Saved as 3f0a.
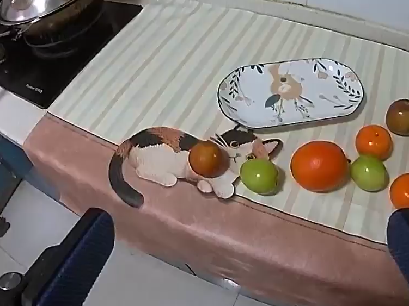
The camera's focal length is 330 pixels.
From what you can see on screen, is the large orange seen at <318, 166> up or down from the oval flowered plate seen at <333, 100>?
Down
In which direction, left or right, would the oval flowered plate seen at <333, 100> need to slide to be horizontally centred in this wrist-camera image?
Left
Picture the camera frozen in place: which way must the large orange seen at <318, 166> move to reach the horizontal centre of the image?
Left
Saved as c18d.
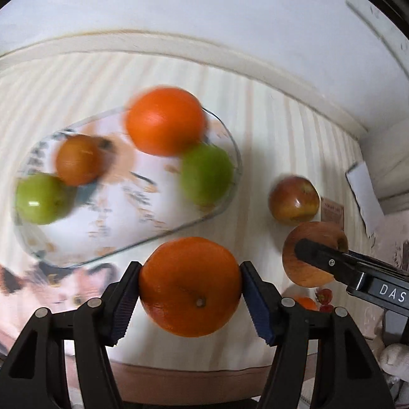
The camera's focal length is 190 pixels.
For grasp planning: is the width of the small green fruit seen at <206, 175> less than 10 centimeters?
Yes
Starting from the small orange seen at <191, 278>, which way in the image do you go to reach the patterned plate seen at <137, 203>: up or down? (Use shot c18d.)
Up
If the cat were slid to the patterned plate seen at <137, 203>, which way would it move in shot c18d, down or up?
Up
